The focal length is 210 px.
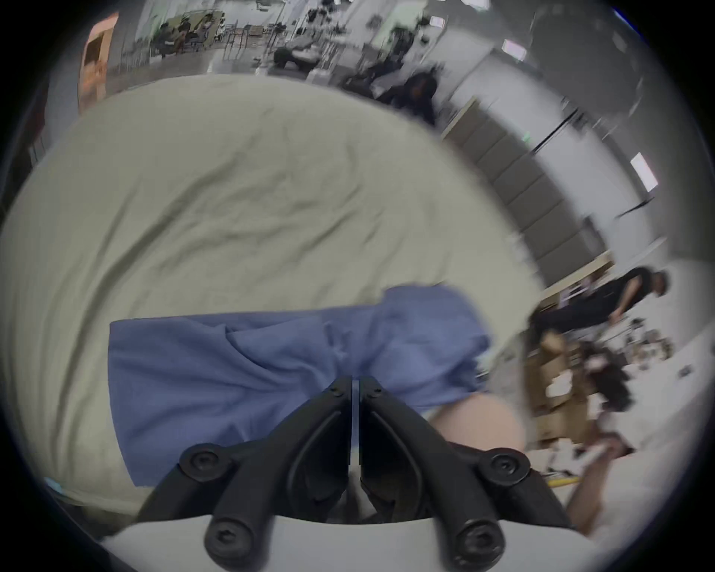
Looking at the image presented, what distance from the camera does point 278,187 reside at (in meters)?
0.27

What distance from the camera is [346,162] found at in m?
0.38

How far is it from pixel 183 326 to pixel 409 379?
0.19 metres

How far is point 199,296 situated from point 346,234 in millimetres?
201

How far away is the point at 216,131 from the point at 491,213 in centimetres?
108.6

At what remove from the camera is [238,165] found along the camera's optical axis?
0.812 ft

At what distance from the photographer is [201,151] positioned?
0.733 feet

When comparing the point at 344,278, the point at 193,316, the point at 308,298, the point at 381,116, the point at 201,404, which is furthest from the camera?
the point at 381,116

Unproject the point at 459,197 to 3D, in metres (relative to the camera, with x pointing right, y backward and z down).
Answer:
(0.372, -0.671, -0.327)

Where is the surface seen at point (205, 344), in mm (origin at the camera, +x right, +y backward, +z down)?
(-108, -121, 41)

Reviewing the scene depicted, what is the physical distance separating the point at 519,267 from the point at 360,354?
3.031 feet

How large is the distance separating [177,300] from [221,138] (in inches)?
11.54

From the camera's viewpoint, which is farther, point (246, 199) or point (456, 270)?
point (456, 270)

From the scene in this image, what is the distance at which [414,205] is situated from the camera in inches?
17.20

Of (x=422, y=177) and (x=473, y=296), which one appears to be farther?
(x=422, y=177)

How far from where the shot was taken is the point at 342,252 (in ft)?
0.89

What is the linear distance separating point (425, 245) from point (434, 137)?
118.8cm

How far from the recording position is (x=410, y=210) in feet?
1.36

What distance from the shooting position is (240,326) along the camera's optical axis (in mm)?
159

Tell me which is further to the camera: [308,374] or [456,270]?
[456,270]

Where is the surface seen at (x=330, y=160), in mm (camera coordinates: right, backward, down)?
(-52, -357, -243)

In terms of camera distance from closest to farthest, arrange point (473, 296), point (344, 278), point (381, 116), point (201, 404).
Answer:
1. point (201, 404)
2. point (344, 278)
3. point (473, 296)
4. point (381, 116)

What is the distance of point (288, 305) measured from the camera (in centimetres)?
20.8
